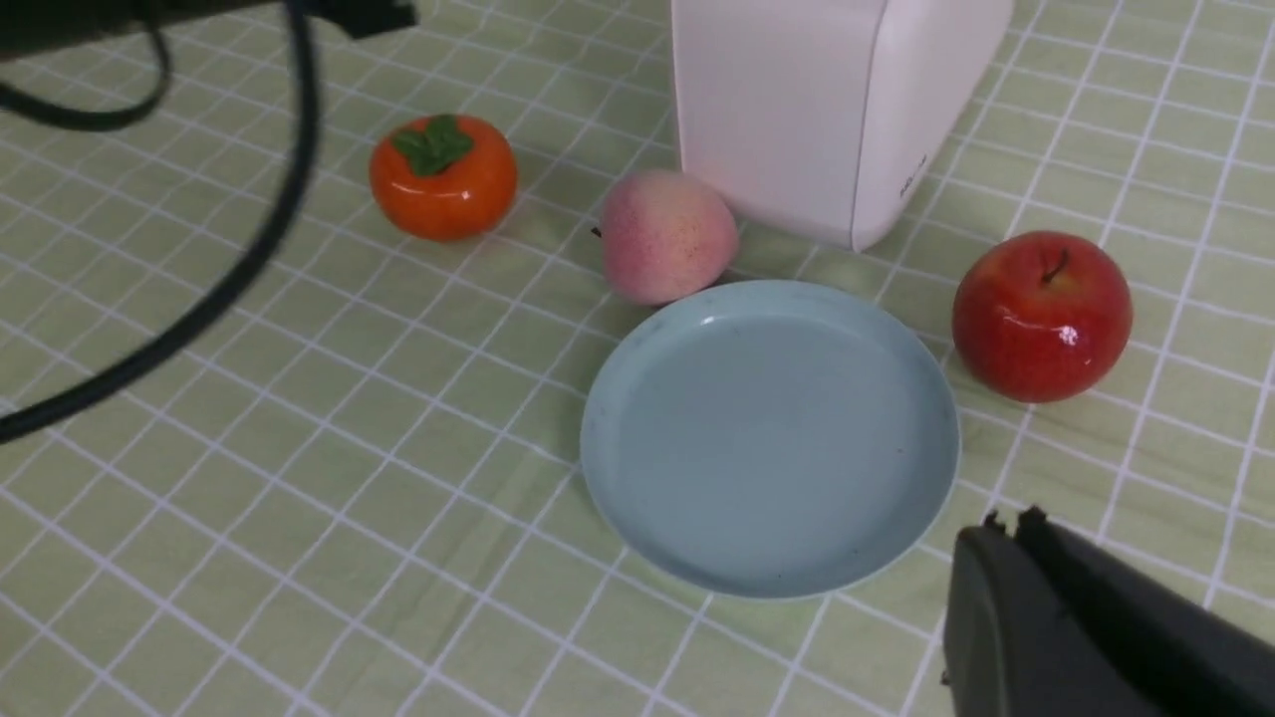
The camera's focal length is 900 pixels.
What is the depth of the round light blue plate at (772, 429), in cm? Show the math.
Physical span ≈ 18.6 cm
Edges: (582, 440), (959, 440)
Apparent span = 959 - 582 = 377 px
Distance = focal length × physical span / apparent span = 900 × 18.6 / 377 = 44.4 cm
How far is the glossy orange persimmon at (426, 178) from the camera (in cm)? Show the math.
Physical span ≈ 8.9 cm
Edges: (370, 178), (517, 178)
Apparent span = 517 - 370 = 147 px
Distance = focal length × physical span / apparent span = 900 × 8.9 / 147 = 54.5 cm
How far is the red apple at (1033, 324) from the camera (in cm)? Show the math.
Physical span ≈ 8.0 cm
Edges: (979, 379), (1105, 253)
Apparent span = √((1105 - 979)² + (379 - 253)²) = 178 px
Distance = focal length × physical span / apparent span = 900 × 8.0 / 178 = 40.4 cm
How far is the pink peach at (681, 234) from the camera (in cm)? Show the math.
Physical span ≈ 7.4 cm
Edges: (603, 243), (736, 228)
Apparent span = √((736 - 603)² + (243 - 228)²) = 134 px
Distance = focal length × physical span / apparent span = 900 × 7.4 / 134 = 49.7 cm
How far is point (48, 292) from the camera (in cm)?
61.4
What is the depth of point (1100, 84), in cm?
59.1
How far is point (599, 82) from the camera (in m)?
0.667
